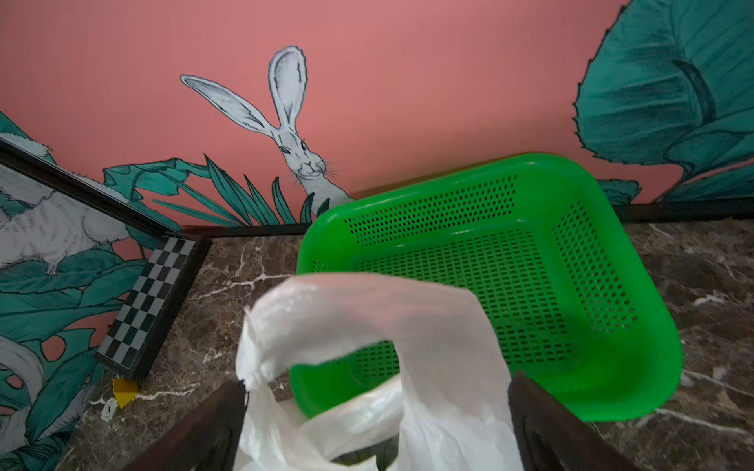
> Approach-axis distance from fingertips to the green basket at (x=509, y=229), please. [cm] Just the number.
30.0
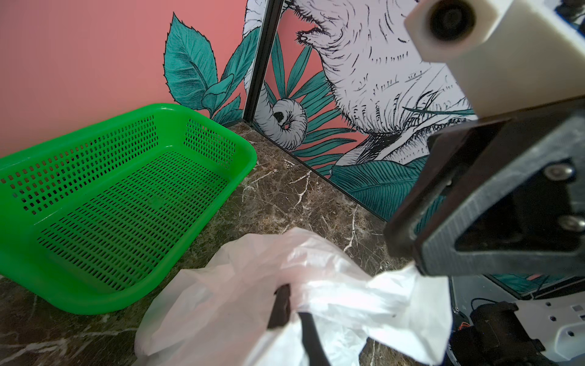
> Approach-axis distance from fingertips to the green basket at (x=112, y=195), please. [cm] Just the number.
27.0
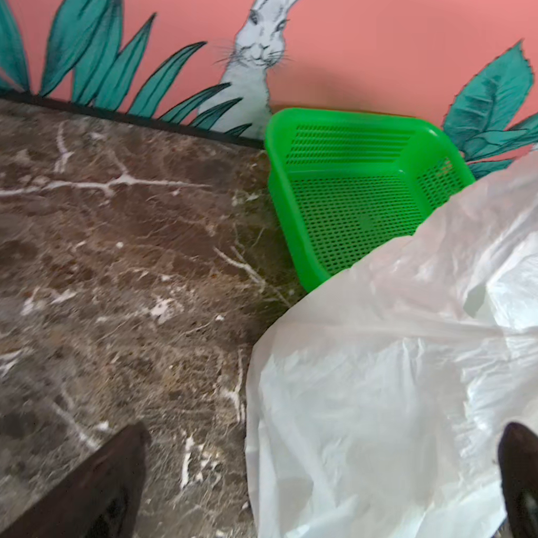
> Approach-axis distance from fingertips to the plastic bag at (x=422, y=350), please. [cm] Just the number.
8.9
